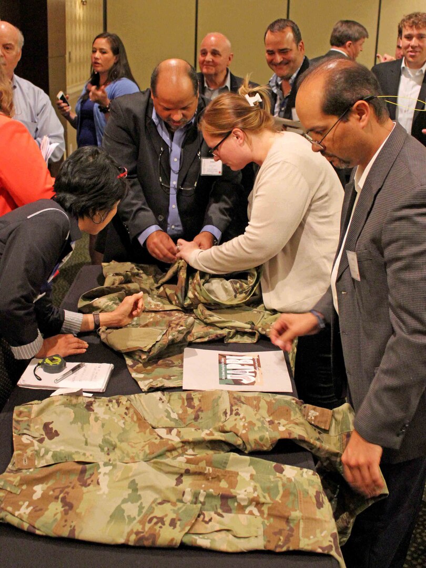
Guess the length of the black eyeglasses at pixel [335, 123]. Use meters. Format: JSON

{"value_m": 0.16}

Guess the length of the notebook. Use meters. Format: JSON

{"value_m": 0.21}

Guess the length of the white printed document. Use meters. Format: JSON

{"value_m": 0.26}

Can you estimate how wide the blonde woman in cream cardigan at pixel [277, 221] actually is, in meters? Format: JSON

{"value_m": 0.45}

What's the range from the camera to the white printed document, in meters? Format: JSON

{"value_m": 2.10}

